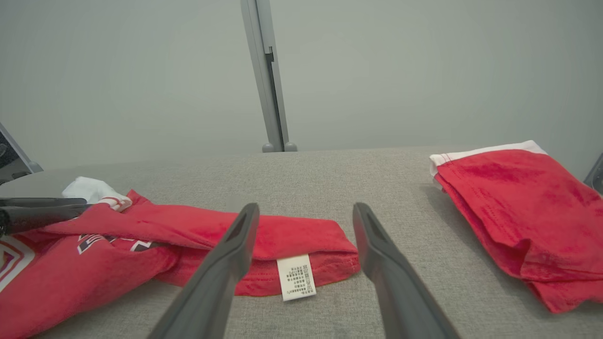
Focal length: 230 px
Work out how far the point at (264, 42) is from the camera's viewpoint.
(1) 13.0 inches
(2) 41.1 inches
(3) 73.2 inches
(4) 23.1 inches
(4) 23.1 inches

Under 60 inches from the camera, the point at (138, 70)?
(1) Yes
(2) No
(1) Yes

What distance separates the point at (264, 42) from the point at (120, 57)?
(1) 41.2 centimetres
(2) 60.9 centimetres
(1) 41.2 centimetres

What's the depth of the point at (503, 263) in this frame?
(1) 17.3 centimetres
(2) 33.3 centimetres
(1) 17.3 centimetres

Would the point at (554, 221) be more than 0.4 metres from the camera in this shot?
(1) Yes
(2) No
(2) No

